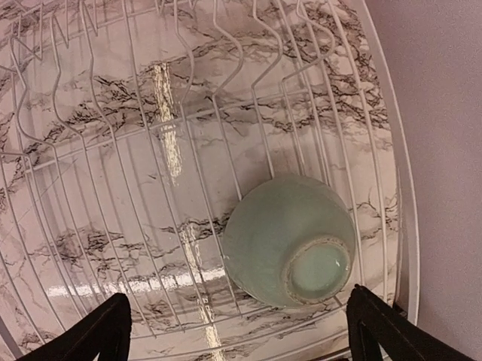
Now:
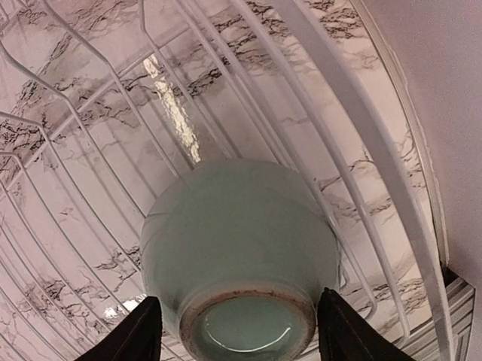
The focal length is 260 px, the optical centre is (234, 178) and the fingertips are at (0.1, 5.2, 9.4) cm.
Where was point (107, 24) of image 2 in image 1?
[243, 55]
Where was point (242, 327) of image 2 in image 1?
[314, 271]
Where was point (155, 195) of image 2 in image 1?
[239, 187]
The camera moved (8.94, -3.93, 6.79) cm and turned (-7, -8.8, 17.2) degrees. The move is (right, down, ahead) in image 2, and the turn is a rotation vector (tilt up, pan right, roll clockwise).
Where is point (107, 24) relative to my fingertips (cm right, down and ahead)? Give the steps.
In image 1: (243, 55)
Lens distortion: too large to triangulate
Depth by eye ≈ 14.2 cm
Right of the camera ≈ -8.8 cm
Down from the camera ≈ -10.6 cm
From the fingertips = (right, down, depth) - fingertips = (-8.8, -10.6, 14.2) - (0.1, 5.2, 9.4) = (-8.9, -15.8, 4.8) cm
If I closed now, would that point be between the fingertips? no
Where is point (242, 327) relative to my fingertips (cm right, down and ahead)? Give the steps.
In image 1: (314, 271)
Lens distortion: too large to triangulate
Depth by eye ≈ 9.0 cm
Right of the camera ≈ 0.3 cm
Down from the camera ≈ 5.8 cm
From the fingertips = (right, down, depth) - fingertips = (0.3, 5.8, 9.0) - (0.1, 5.2, 9.4) = (0.2, 0.6, -0.4) cm
If I closed now, would that point be between the fingertips? yes
